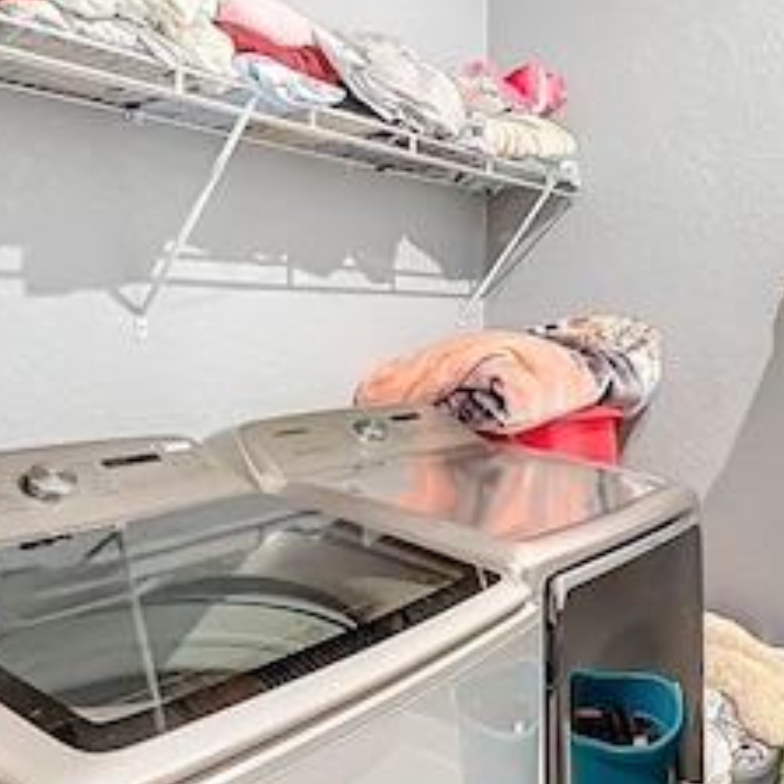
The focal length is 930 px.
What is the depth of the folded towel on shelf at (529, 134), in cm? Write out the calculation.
Edges: (466, 130), (576, 143)
True size: about 26.7 cm
Size in pixels = sqrt((576 - 466)^2 + (143 - 130)^2) = 111 px
Distance = focal length * true size / size in pixels = 930 * 26.7 / 111 = 223.7 cm
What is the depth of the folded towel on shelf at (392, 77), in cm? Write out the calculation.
Edges: (315, 32), (467, 124)
True size: about 34.8 cm
Size in pixels = sqrt((467 - 315)^2 + (124 - 32)^2) = 178 px
Distance = focal length * true size / size in pixels = 930 * 34.8 / 178 = 181.8 cm
